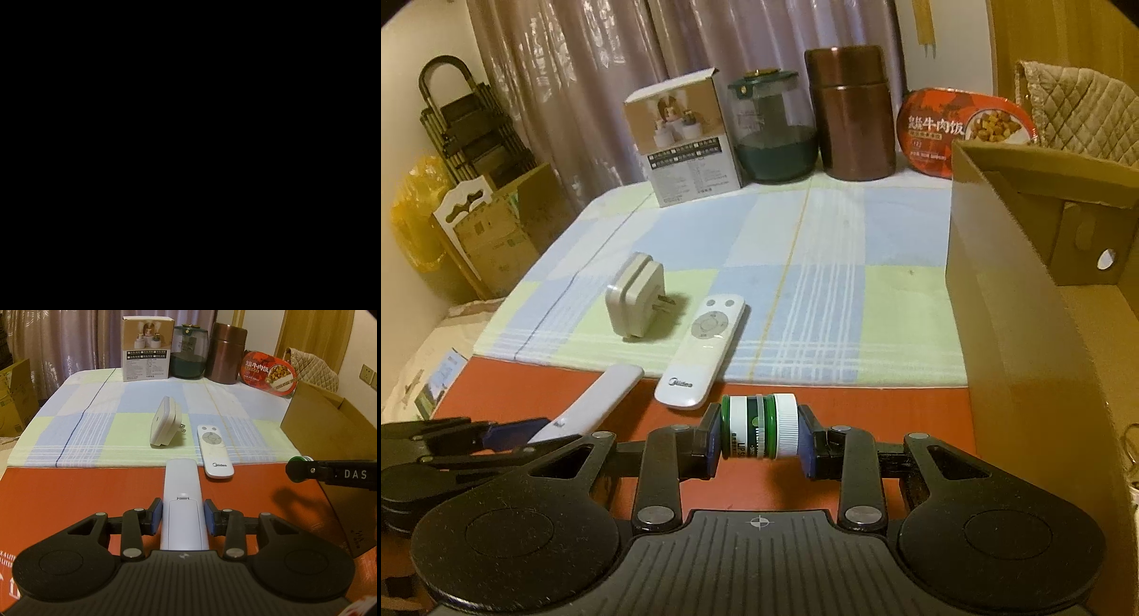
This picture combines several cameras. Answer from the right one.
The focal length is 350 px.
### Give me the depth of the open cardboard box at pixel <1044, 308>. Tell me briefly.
Approximately 4 inches.

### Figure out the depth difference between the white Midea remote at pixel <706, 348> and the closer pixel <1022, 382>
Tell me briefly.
by 6 inches

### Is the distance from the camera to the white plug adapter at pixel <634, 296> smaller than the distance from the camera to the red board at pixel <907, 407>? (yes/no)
no

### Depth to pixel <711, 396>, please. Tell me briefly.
10 inches or so.

